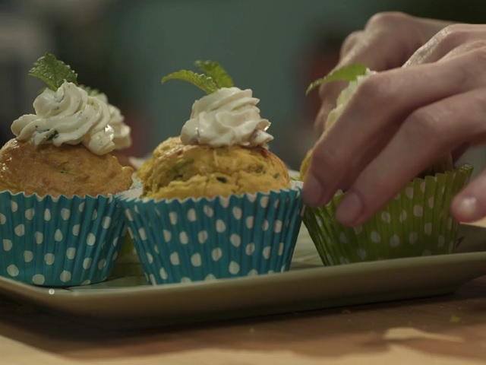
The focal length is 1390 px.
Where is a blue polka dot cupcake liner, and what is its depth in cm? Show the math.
Position in the image: (214, 235)
Opposite edges: (134, 239), (299, 229)
Size in pixels = sqrt((299 - 134)^2 + (239 - 229)^2) = 165 px
Physical size: about 6.5 cm
Distance = focal length * physical size / size in pixels = 1390 * 6.5 / 165 = 54.8 cm
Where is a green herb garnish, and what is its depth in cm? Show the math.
Position in the image: (206, 79)
Opposite edges: (164, 76), (231, 79)
Size in pixels = sqrt((231 - 164)^2 + (79 - 76)^2) = 67 px
Physical size: about 2.8 cm
Distance = focal length * physical size / size in pixels = 1390 * 2.8 / 67 = 58.1 cm
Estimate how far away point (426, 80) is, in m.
0.510
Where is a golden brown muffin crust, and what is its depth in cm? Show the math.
Position in the image: (212, 172)
Opposite edges: (140, 175), (286, 169)
Size in pixels = sqrt((286 - 140)^2 + (175 - 169)^2) = 146 px
Physical size: about 5.8 cm
Distance = focal length * physical size / size in pixels = 1390 * 5.8 / 146 = 55.2 cm
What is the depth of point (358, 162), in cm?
53.0
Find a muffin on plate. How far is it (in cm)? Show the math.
Position in the image: (215, 193)
Opposite edges: (203, 280), (221, 67)
Size in pixels = sqrt((221 - 203)^2 + (280 - 67)^2) = 214 px
Physical size: about 8.4 cm
Distance = focal length * physical size / size in pixels = 1390 * 8.4 / 214 = 54.6 cm
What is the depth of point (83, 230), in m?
0.583
